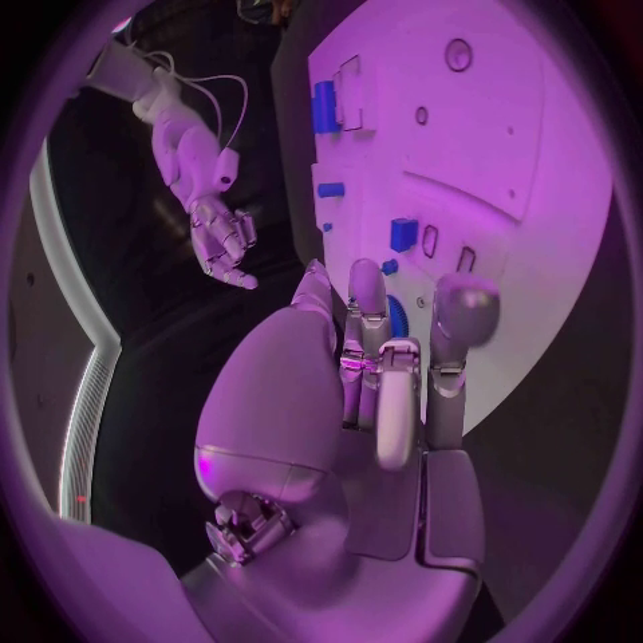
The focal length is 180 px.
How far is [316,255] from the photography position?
482 millimetres

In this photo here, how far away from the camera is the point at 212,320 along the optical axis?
34.73 inches

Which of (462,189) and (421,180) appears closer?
(462,189)

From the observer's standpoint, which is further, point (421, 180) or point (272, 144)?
point (272, 144)

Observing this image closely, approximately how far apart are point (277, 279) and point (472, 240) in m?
1.005

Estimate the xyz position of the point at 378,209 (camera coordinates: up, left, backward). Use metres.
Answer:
(0.106, -0.063, -0.196)

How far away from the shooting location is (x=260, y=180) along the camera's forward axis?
0.748m

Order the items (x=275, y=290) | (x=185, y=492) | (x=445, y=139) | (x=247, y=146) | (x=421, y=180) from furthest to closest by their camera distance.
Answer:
(x=275, y=290) > (x=247, y=146) > (x=185, y=492) > (x=421, y=180) > (x=445, y=139)

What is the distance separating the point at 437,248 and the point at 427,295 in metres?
0.047

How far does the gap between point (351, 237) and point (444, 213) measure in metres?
0.152

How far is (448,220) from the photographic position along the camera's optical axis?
0.118 meters

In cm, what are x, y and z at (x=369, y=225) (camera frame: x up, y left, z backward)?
(10.2, -5.8, -22.5)

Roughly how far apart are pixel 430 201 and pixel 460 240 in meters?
0.037

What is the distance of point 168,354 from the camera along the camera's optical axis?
77.2cm

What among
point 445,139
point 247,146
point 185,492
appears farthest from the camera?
point 247,146

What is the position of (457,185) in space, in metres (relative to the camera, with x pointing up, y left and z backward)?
(0.079, -0.095, -0.097)

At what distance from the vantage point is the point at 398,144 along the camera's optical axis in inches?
5.17

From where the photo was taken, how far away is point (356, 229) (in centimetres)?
24.4

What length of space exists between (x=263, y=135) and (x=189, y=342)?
89.2 centimetres

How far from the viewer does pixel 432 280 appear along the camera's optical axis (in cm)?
16.2

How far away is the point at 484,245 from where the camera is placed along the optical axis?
0.097 meters

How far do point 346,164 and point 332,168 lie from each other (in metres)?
0.026

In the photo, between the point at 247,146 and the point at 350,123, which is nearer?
the point at 350,123
